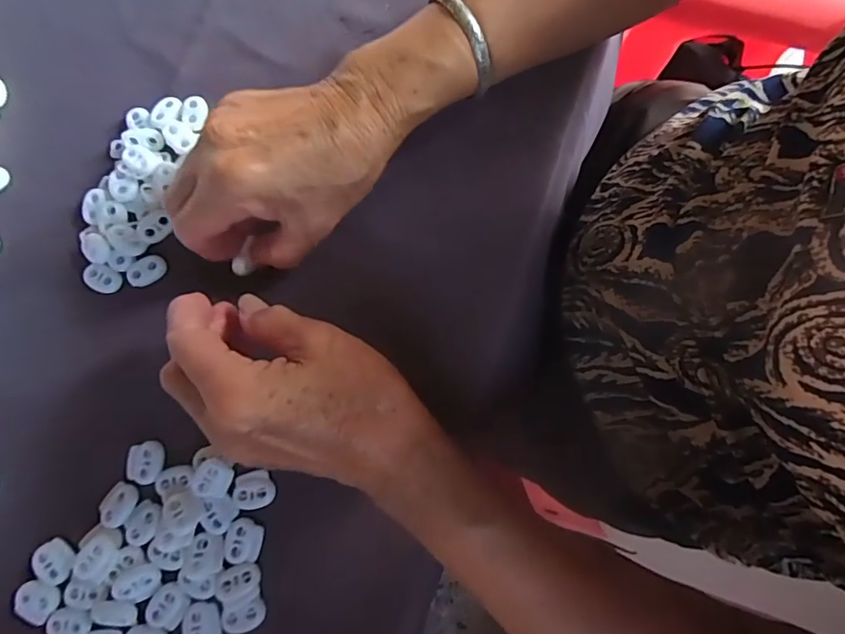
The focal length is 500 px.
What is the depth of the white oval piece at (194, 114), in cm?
31.8
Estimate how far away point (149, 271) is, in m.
0.30
